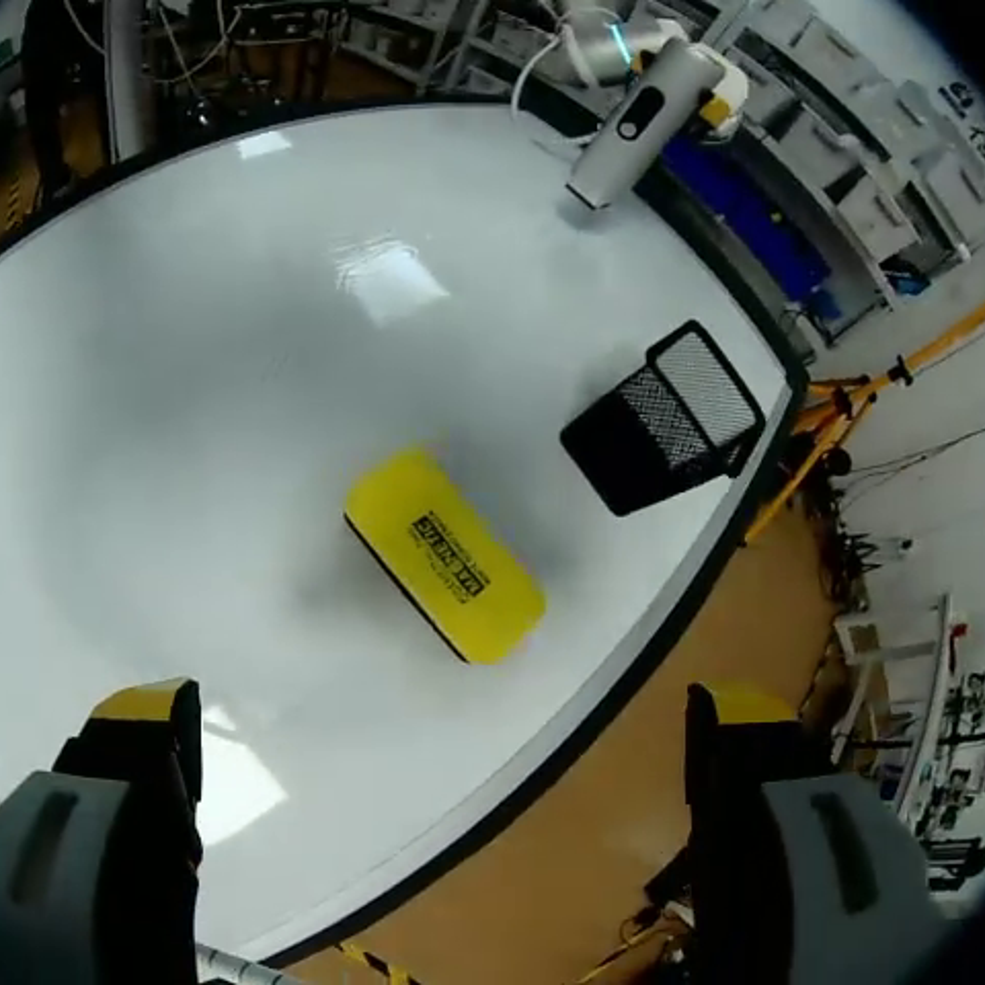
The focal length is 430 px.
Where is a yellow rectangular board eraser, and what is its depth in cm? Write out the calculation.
Position in the image: (417, 524)
Endpoints: (372, 470), (517, 643)
Size in pixels = sqrt((517 - 372)^2 + (643 - 470)^2) = 226 px
Real size ≈ 11.1 cm
Depth = focal length * real size / size in pixels = 430 * 11.1 / 226 = 21.1 cm
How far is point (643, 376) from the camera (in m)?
0.198
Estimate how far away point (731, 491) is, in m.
0.320
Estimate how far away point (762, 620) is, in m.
1.323
